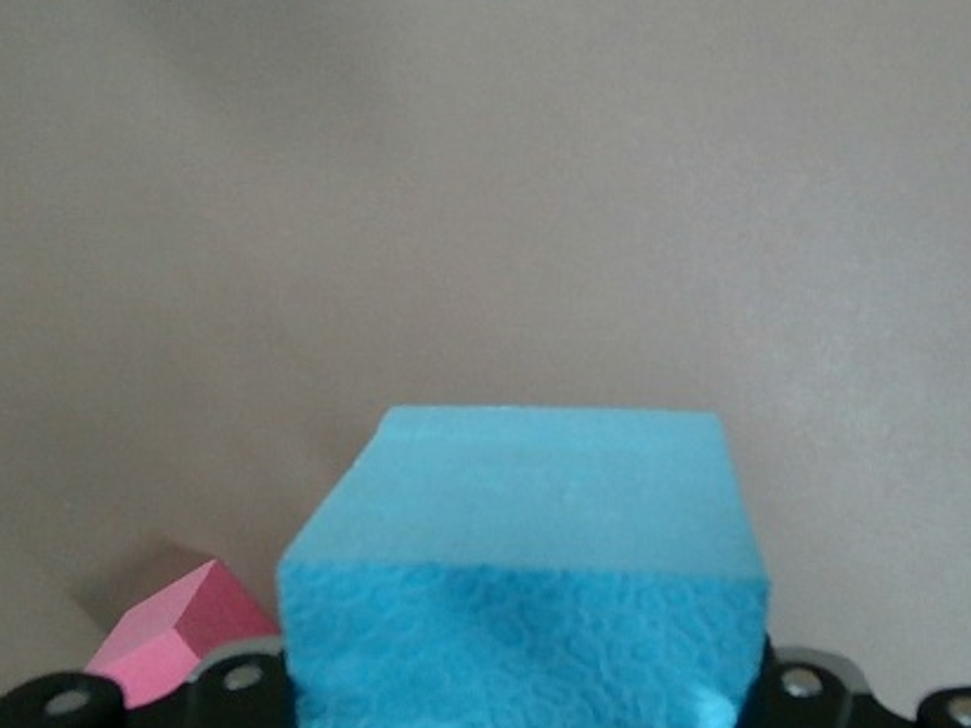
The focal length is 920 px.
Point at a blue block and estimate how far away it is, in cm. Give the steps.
Location: (525, 599)
Edges: (282, 621), (764, 621)
Apparent size = 764 − 282 = 482 px
Physical size ≈ 5.6 cm
Distance from the camera = focal length × physical size / apparent size = 920 × 5.6 / 482 = 10.7 cm
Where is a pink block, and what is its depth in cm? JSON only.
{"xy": [199, 613], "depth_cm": 44.0}
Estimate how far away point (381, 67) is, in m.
0.412
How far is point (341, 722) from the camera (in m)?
0.107
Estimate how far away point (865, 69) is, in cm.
42.9
